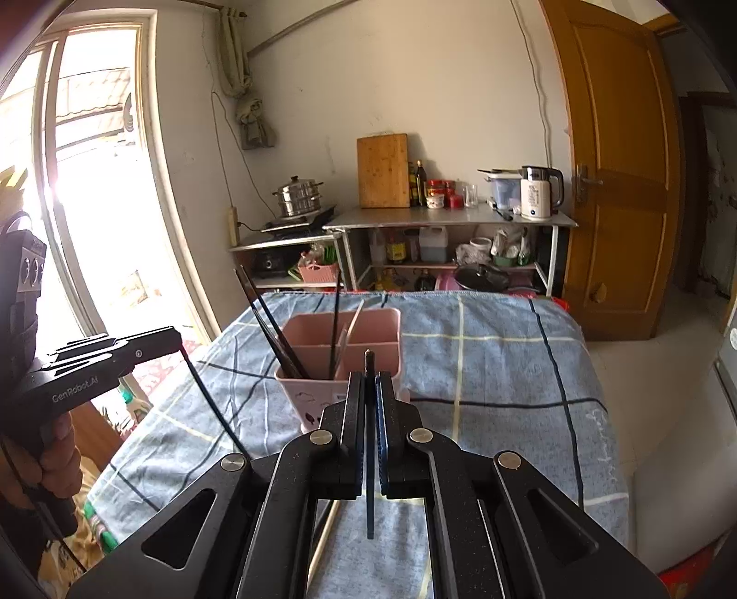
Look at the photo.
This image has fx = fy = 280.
Identify the one closer to the camera: pixel column 245, row 174 or the pale wooden stick at column 325, row 537.
A. the pale wooden stick at column 325, row 537
B. pixel column 245, row 174
A

Report the depth value at pixel column 236, row 167.
A. 1479 millimetres
B. 3145 millimetres
A

Please tell me the depth of pixel column 591, row 223 as seen from the camera.
A. 646 millimetres
B. 1001 millimetres
B

Estimate the distance that separates pixel column 556, row 425 and the pale wooden stick at column 325, row 537.
A. 208 millimetres
B. 313 millimetres
B

Compare pixel column 556, row 425 with pixel column 294, row 159: which one is closer to the camera?
A. pixel column 556, row 425
B. pixel column 294, row 159
A

Depth of pixel column 238, row 407 from the viewer?
A. 1519 millimetres
B. 798 millimetres
C. 419 millimetres
D. 2890 millimetres
C

Find the real distance, not the image one, between pixel column 294, row 159 and pixel column 236, row 167.
A. 761 millimetres
B. 387 millimetres
B

